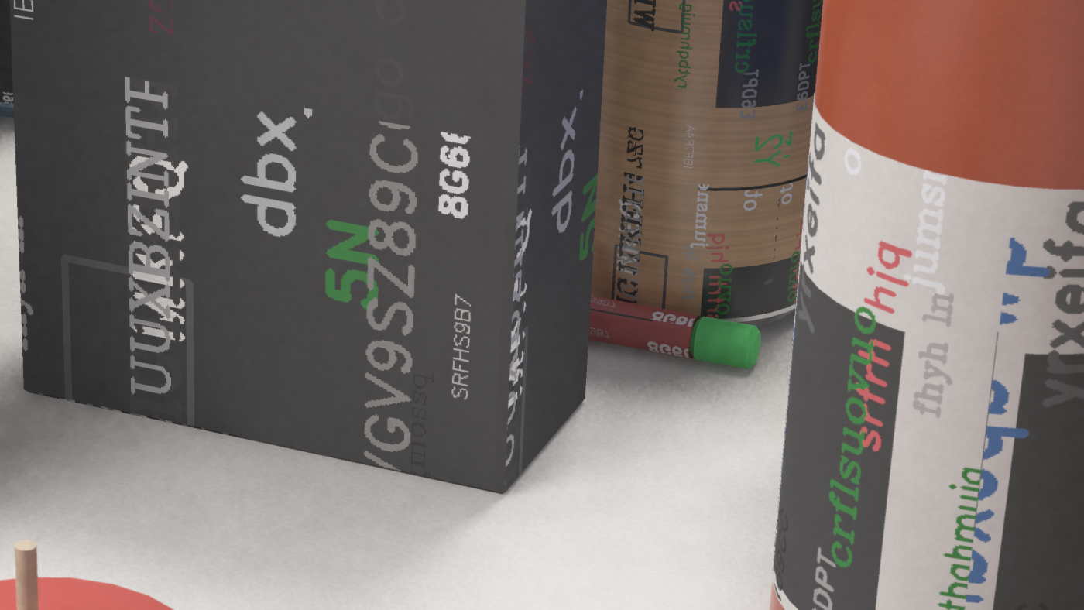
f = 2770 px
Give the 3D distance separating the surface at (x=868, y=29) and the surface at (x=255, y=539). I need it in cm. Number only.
14.8
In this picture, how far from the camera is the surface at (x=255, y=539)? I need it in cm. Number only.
46.0
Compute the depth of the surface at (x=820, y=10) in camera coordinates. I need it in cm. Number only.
52.1
